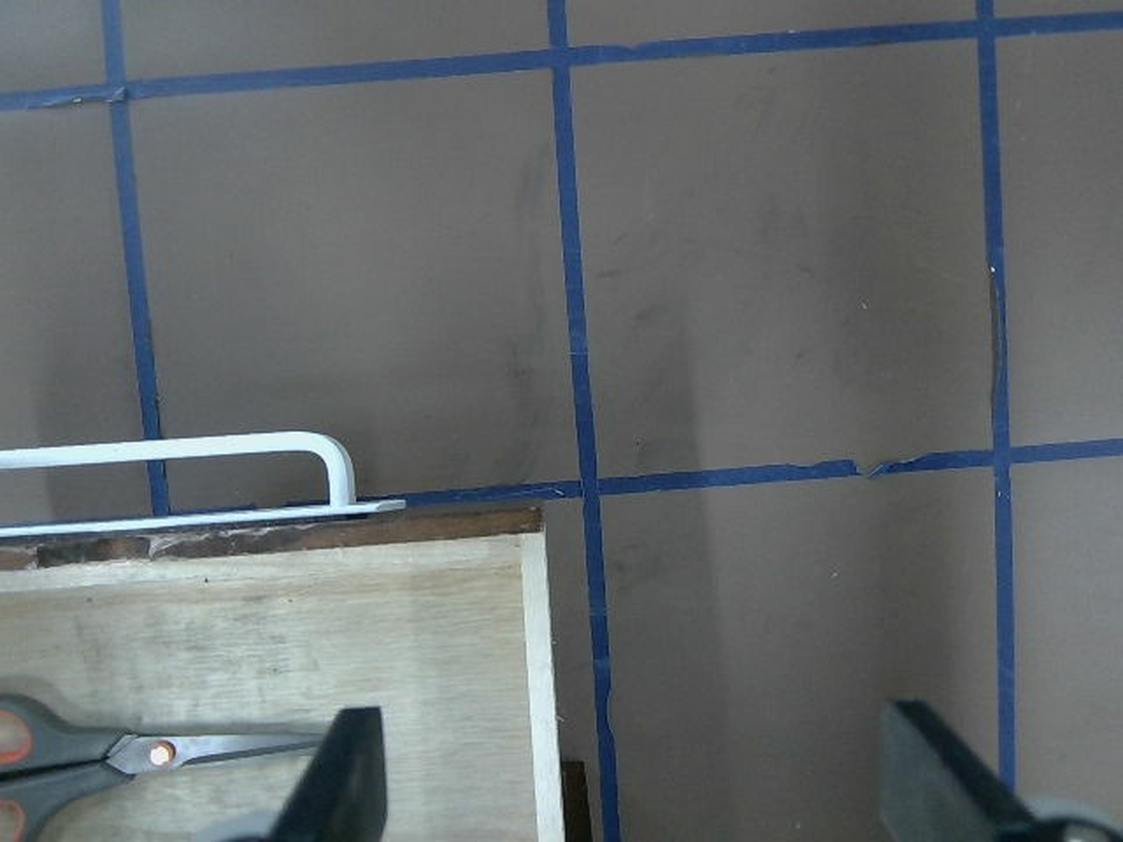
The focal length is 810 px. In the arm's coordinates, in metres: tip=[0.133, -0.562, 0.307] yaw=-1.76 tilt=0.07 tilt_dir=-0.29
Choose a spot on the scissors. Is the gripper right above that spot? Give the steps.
Scissors: at (57, 763)
Going straight down, the gripper lands at: (585, 507)
Offset right in the image: about -0.234 m
Offset up in the image: about -0.091 m
Image right, in the arm's axes = (cos(yaw), sin(yaw)) = (cos(-1.76), sin(-1.76)) = (-0.188, -0.982)
Image up, in the arm's axes = (-sin(yaw), cos(yaw)) = (0.982, -0.188)
Move = offset right * image right + offset up * image up = -0.234 * (-0.188, -0.982) + (-0.091) * (0.982, -0.188) = (-0.045, 0.247) m
New position = tip + move = (0.133, -0.562) + (-0.045, 0.247) = (0.088, -0.315) m
Length of the move = sqrt((-0.045)^2 + 0.247^2) = 0.251 m
Lined up (within 0.02 m)? 0.251 >= 0.02, so no
